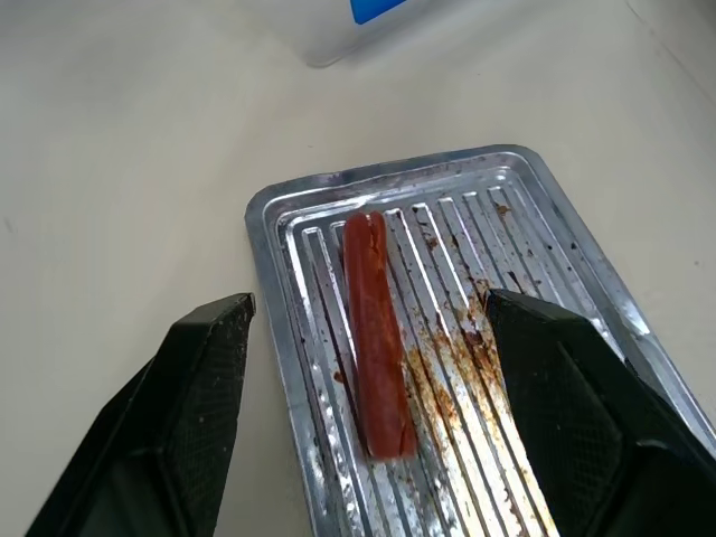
Question: Can you tell if pixel x=387, y=220 is closer to the camera than the sausage at x=374, y=337? Write 1 for yes and 0 for no.
Answer: 0

Question: For this image, determine the depth of pixel x=530, y=307. Measure in centimetres. Number only.
Answer: 8.5

Question: Figure out the depth difference between pixel x=96, y=50 and the closer pixel x=112, y=215
Measure in centimetres. Number only.
Answer: 4.4

